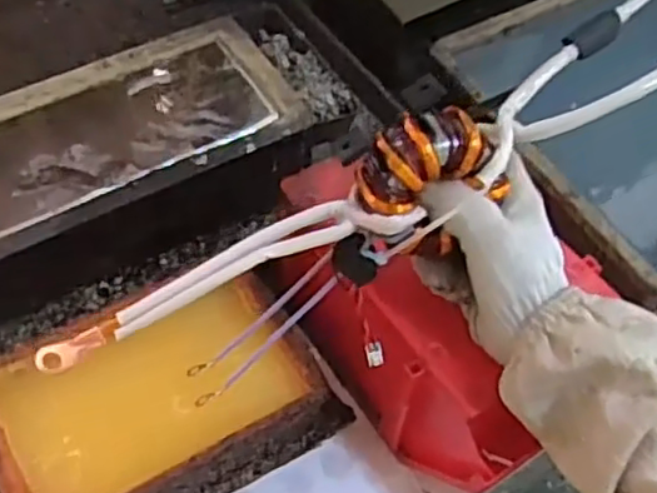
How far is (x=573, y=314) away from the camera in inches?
16.73

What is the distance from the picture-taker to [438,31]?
75.9 cm

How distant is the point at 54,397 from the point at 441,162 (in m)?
0.282

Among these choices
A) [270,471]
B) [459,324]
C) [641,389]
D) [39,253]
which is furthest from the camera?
[39,253]

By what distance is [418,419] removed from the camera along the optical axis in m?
0.509

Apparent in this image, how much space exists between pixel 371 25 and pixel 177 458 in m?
0.468

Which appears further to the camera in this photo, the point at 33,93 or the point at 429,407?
the point at 33,93

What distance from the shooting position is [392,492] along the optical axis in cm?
54.4

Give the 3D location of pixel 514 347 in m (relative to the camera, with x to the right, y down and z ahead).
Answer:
(0.101, 0.055, 0.440)

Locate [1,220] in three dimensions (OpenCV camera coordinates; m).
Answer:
(-0.223, -0.016, 0.558)

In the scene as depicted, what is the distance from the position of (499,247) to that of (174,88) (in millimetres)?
319

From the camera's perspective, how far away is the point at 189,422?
491 millimetres

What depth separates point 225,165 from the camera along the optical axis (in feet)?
2.062

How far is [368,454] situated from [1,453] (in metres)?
0.238

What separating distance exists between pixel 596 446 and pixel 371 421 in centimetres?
18.5

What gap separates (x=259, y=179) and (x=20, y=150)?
17.4cm

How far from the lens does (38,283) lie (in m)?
0.607

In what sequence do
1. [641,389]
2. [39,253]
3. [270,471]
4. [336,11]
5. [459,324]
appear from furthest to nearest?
[336,11] → [39,253] → [270,471] → [459,324] → [641,389]

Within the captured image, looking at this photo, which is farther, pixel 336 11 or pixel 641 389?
pixel 336 11

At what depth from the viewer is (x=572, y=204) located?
629mm

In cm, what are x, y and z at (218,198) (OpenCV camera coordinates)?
(-8.5, -3.6, 63.4)

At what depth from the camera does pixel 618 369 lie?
0.407 metres
